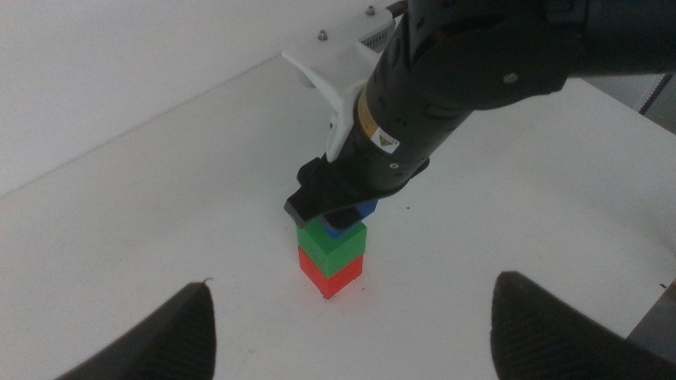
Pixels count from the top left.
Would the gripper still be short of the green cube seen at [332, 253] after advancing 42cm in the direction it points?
nope
